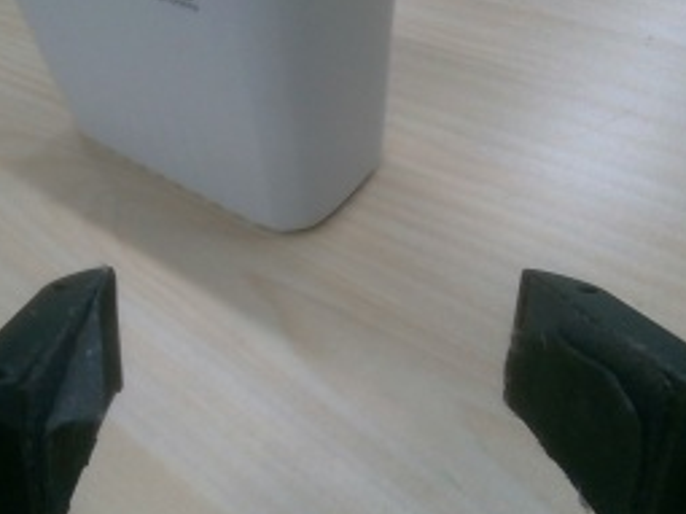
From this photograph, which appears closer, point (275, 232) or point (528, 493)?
point (528, 493)

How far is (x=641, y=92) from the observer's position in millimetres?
278

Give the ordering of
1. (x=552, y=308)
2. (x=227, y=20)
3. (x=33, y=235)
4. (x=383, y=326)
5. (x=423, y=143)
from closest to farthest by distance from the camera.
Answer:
1. (x=552, y=308)
2. (x=227, y=20)
3. (x=383, y=326)
4. (x=33, y=235)
5. (x=423, y=143)

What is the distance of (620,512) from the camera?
0.076 meters

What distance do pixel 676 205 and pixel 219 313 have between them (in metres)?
0.174

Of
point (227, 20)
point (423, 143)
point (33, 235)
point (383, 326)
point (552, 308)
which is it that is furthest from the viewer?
point (423, 143)

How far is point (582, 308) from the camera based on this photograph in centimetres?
8.5

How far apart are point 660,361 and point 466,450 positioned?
111 millimetres

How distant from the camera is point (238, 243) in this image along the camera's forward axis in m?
0.223

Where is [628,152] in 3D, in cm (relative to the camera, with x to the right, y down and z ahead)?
(11.3, -4.2, 25.4)

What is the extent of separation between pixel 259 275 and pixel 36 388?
0.498 ft

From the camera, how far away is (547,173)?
0.809 ft

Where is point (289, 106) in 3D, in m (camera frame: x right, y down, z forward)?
(-0.017, -0.046, 0.177)

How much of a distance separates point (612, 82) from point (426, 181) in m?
0.108

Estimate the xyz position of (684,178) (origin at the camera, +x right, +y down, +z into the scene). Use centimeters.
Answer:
(12.9, -3.0, 24.4)

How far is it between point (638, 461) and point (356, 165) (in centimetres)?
16.5

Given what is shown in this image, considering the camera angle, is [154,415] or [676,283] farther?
[676,283]

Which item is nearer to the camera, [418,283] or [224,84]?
[224,84]

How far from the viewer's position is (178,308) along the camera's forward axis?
20.5 centimetres

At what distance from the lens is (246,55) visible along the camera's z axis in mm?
162

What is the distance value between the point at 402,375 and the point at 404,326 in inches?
0.71

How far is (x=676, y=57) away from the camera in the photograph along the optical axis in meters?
0.295

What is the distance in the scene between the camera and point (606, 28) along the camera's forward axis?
31.3cm
